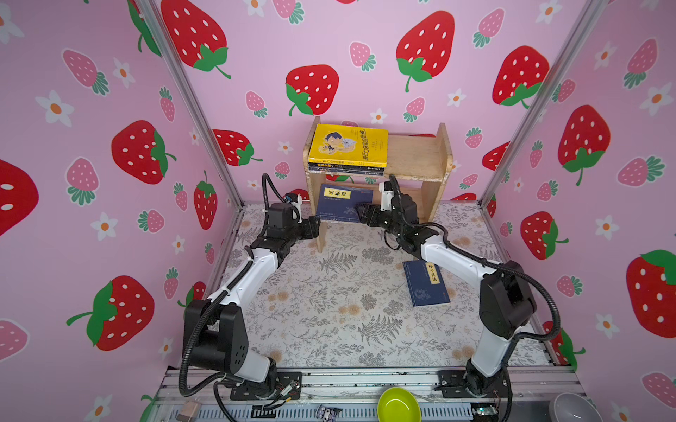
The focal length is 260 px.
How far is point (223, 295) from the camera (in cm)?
46.2
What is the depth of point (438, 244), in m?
0.62
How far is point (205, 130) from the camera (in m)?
0.95
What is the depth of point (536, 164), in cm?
94.0
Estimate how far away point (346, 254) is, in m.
1.05
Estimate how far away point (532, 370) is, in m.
0.79
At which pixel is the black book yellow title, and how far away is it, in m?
(349, 169), 0.708 m
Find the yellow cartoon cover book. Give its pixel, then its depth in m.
(341, 145), 0.722 m
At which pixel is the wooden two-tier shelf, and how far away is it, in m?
(424, 158), 0.752 m
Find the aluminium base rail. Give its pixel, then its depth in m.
(442, 395), 0.740 m
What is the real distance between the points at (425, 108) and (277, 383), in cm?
103.2
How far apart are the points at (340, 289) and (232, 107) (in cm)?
76.9
